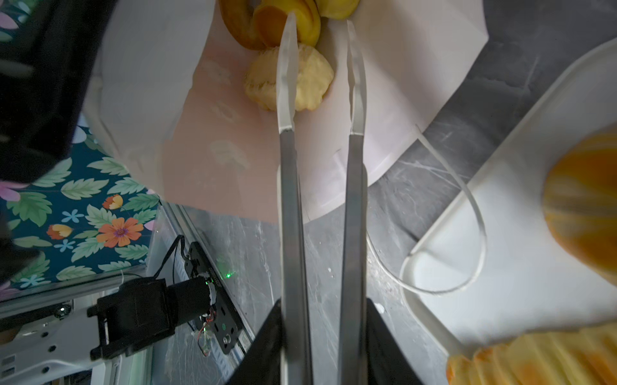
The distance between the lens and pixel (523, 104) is 15.2cm.
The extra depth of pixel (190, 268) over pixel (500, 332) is 28.4cm.
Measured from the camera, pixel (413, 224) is 19.5cm away.
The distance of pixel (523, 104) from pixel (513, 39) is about 4.6cm.
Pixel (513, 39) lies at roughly 15.5cm from the camera.
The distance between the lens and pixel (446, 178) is 18.0cm.
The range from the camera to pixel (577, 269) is 13.4cm.
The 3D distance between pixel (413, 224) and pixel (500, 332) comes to 9.1cm.
